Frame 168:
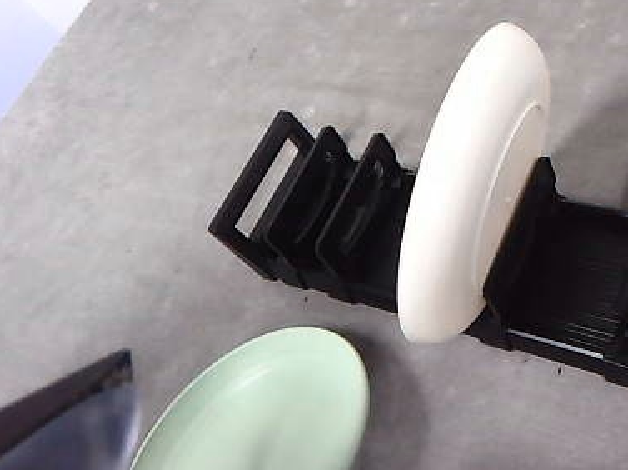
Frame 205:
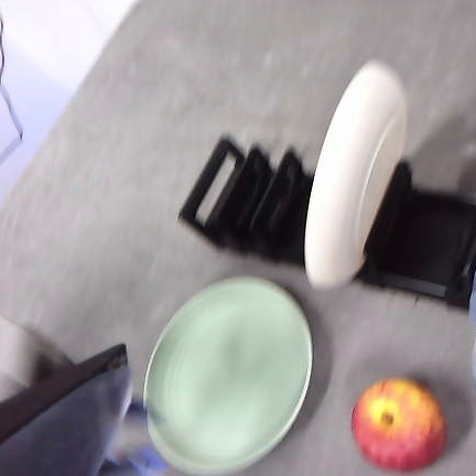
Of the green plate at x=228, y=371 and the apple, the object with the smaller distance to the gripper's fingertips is the apple.
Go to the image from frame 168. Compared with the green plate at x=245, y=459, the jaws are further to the right in the image.
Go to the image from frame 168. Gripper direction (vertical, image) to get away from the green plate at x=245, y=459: up.
